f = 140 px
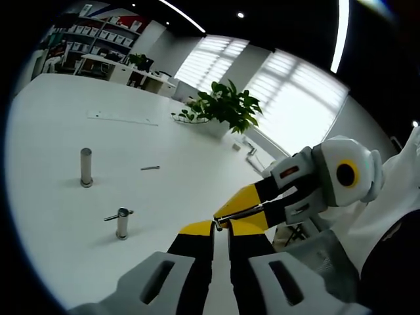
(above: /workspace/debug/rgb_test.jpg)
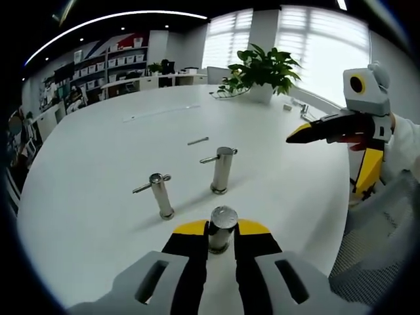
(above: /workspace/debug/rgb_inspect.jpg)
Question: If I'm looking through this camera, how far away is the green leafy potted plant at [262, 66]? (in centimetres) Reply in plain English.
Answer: Approximately 56 cm.

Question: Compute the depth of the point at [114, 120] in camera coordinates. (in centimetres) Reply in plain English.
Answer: 36 cm or so.

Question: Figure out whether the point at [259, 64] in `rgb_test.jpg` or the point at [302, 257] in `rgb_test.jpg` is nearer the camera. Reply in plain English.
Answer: The point at [302, 257] in `rgb_test.jpg` is nearer.

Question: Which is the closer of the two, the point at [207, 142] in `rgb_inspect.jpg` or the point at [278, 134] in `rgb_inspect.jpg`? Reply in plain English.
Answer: The point at [207, 142] in `rgb_inspect.jpg` is closest.

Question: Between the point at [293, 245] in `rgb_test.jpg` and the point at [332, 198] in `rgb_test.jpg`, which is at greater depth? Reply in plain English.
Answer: The point at [293, 245] in `rgb_test.jpg` is the more distant one.

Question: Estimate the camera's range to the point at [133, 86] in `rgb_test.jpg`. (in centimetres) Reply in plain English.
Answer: Close to 271 cm.

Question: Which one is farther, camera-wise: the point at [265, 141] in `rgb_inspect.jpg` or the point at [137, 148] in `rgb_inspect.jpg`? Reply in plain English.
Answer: The farther one is the point at [265, 141] in `rgb_inspect.jpg`.

